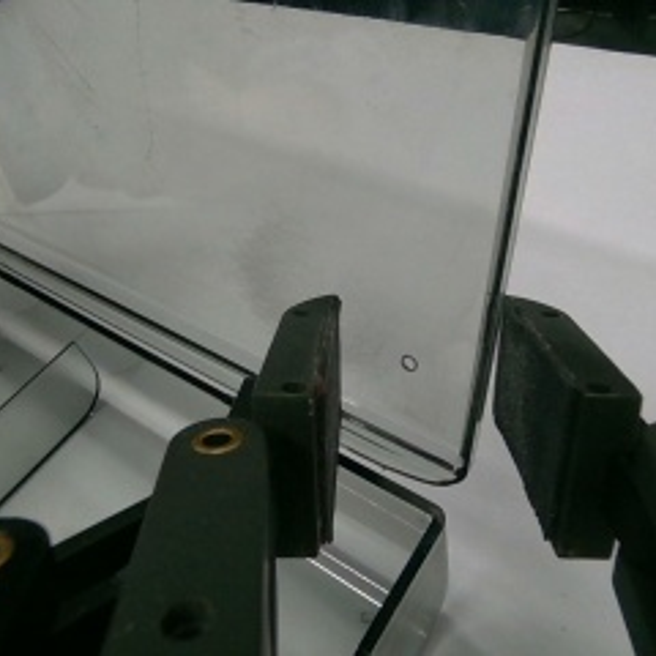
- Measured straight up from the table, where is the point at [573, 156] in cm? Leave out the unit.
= 0.0
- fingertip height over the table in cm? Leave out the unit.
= 5.3
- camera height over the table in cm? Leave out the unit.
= 14.4
